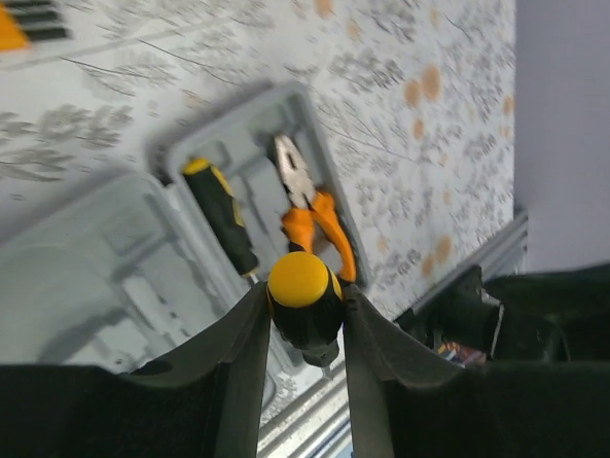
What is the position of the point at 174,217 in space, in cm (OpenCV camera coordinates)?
(-7.5, -0.6, 23.2)

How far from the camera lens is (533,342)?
0.412 m

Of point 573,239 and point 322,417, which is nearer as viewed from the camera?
point 322,417

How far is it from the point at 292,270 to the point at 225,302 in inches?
6.29

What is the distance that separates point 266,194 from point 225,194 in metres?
0.040

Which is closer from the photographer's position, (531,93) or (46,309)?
(46,309)

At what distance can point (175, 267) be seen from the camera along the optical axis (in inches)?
9.84

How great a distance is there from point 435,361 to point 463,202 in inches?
19.48

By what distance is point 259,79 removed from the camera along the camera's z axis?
0.936ft

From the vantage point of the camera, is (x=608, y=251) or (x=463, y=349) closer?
(x=463, y=349)

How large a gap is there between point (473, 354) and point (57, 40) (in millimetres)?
565

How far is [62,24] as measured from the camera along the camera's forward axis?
7.89 inches

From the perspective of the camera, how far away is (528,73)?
2.008 ft

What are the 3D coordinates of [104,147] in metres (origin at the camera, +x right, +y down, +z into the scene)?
(-0.110, -0.045, 0.222)

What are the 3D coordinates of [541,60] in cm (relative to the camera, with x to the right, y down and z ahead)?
(35.7, -25.5, 59.5)

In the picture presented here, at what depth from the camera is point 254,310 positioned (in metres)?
0.111

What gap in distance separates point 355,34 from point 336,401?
344 millimetres

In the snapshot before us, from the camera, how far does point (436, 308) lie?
49.5 cm

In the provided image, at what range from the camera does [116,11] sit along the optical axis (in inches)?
8.59

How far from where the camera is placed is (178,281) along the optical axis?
10.00 inches

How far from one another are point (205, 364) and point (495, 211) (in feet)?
2.041

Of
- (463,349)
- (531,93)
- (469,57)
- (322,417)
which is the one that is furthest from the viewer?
(531,93)

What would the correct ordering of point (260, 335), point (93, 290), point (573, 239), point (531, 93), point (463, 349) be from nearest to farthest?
point (260, 335) < point (93, 290) < point (463, 349) < point (531, 93) < point (573, 239)
